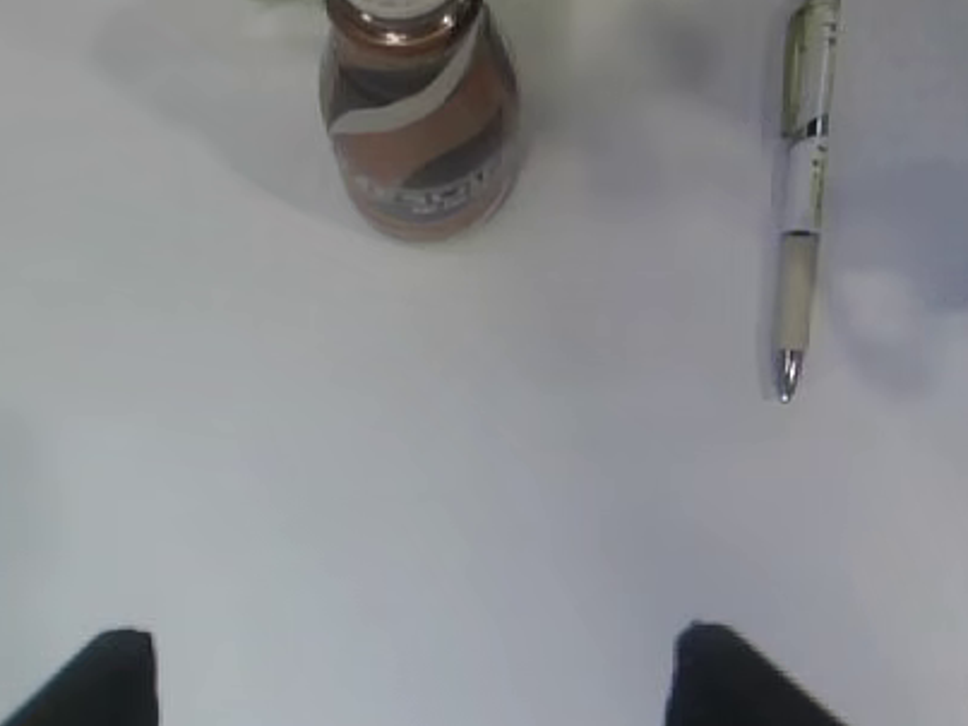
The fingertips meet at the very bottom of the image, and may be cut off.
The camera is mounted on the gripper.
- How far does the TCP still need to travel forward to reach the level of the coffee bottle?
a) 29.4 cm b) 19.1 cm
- b
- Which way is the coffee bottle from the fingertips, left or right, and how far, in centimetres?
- 0.4 cm to the right
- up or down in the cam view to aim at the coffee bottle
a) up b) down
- a
